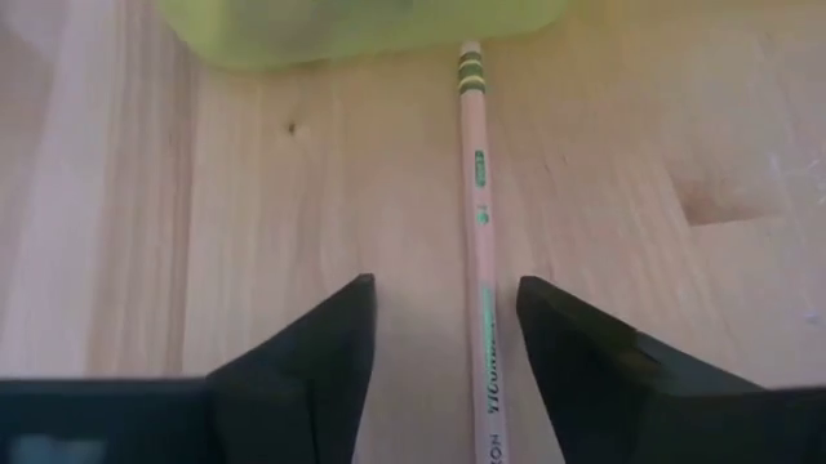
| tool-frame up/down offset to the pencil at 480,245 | Up 0.013 m |
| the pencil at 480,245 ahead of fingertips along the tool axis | 0.007 m |
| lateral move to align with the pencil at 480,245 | Right 0.008 m |
